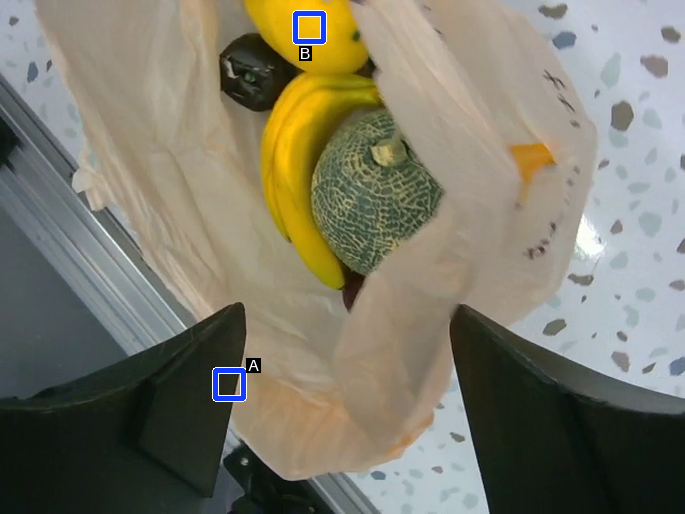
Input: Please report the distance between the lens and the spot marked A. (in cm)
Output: Depth: 12.8 centimetres.
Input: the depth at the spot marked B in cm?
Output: Roughly 25.6 centimetres.
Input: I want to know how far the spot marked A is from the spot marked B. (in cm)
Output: Best guess: 22.3 centimetres.
